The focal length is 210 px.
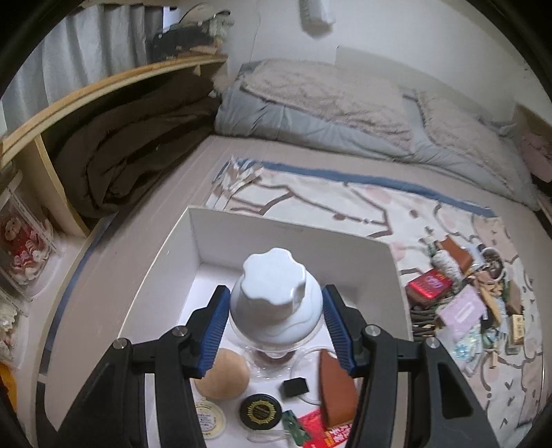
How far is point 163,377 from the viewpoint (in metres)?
0.047

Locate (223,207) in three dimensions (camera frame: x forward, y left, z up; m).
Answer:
(0.394, 0.097, 0.056)

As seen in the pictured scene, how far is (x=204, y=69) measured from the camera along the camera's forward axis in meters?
0.769

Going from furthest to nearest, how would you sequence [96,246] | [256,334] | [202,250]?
[96,246] > [202,250] > [256,334]

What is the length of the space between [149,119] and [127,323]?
1.406ft

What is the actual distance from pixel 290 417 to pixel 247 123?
2.524 feet

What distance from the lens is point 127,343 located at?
0.197ft

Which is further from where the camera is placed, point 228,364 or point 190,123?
point 190,123

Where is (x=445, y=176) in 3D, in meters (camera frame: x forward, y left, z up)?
(0.663, -0.740, 0.262)

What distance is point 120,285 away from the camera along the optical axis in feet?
0.974

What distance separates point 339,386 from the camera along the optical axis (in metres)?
0.207

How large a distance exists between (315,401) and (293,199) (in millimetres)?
393

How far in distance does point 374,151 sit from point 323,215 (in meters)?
0.445

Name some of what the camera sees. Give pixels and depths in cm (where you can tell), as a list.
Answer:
- open white box (276, 231): 25.8 cm
- tan round puff (224, 377): 20.4 cm
- wooden shelf (103, 92)
- white scalloped lid (274, 293): 8.6 cm
- black round tin (259, 410): 18.0 cm

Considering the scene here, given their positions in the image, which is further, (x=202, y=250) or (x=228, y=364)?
(x=202, y=250)

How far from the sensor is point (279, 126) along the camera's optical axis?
2.137ft

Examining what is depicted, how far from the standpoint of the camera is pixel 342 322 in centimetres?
8.2

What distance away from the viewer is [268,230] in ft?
0.852
